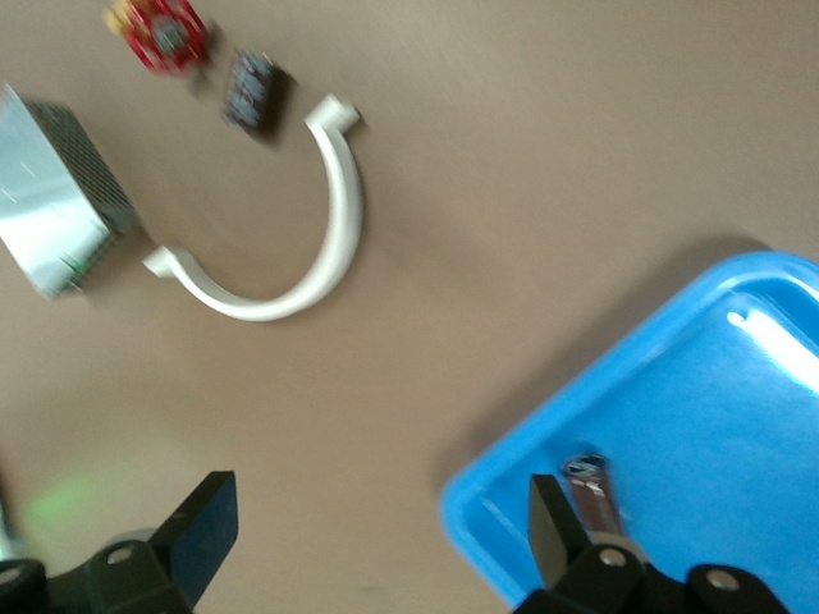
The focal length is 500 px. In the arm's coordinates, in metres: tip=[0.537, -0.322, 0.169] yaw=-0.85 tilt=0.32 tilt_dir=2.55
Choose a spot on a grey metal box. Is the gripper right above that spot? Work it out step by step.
Grey metal box: pixel (56, 197)
Spot straight below the gripper: (478, 362)
Error right in the image ≈ -0.317 m
Error up in the image ≈ 0.117 m
Image right, in the arm's axes = (cos(yaw), sin(yaw)) = (cos(-0.85), sin(-0.85)) = (0.660, -0.751)
Image up, in the arm's axes = (-sin(yaw), cos(yaw)) = (0.751, 0.660)
Move = error right · image right + error up · image up = -0.317 · (0.660, -0.751) + 0.117 · (0.751, 0.660) = (-0.121, 0.315) m
New position = tip + move = (0.537, -0.322) + (-0.121, 0.315) = (0.416, -0.007) m
Length of the move = √((-0.121)² + 0.315²) = 0.337 m
Lined up (within 0.02 m)? 0.337 ≥ 0.02, so no
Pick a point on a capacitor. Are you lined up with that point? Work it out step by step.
Capacitor: pixel (594, 493)
Spot straight below the gripper: (478, 362)
Error right in the image ≈ 0.075 m
Error up in the image ≈ -0.066 m
Image right, in the arm's axes = (cos(yaw), sin(yaw)) = (cos(-0.85), sin(-0.85)) = (0.660, -0.751)
Image up, in the arm's axes = (-sin(yaw), cos(yaw)) = (0.751, 0.660)
Move = error right · image right + error up · image up = 0.075 · (0.660, -0.751) + (-0.066) · (0.751, 0.660) = (0.000, -0.100) m
New position = tip + move = (0.537, -0.322) + (0.000, -0.100) = (0.537, -0.422) m
Length of the move = √(0.000² + (-0.100)²) = 0.100 m
Lined up (within 0.02 m)? 0.100 ≥ 0.02, so no
